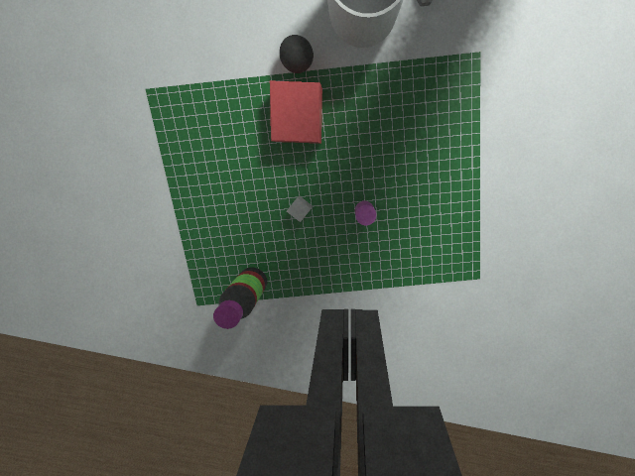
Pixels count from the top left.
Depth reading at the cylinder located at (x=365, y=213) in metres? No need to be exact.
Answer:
about 0.41m
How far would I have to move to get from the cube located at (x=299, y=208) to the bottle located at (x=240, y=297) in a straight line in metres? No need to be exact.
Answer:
about 0.13m
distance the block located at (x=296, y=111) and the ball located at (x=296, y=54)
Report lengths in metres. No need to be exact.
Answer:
about 0.06m
